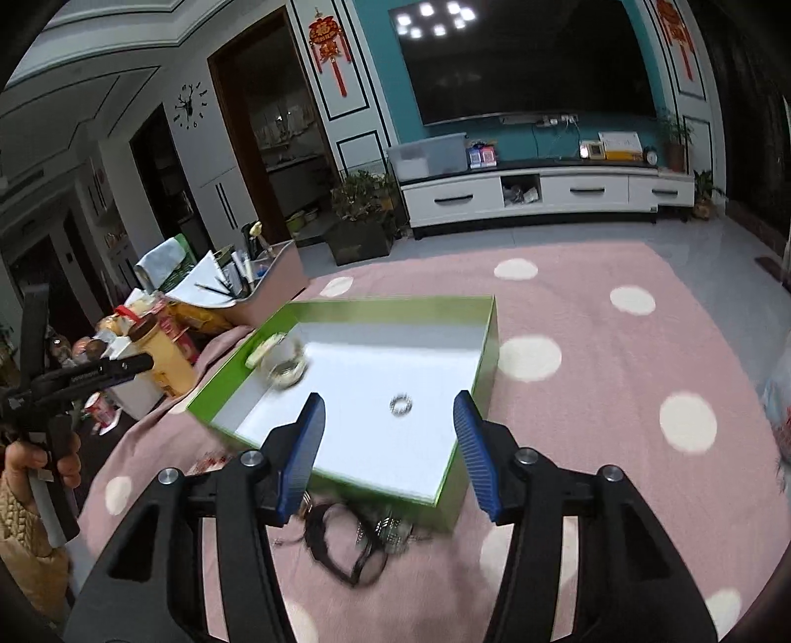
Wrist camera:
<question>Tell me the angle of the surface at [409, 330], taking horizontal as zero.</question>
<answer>89 deg.</answer>
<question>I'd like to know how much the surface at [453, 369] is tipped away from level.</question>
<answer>3 deg.</answer>
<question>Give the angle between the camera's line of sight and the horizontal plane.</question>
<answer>33 deg.</answer>
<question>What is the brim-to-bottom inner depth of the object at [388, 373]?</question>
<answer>7 cm.</answer>
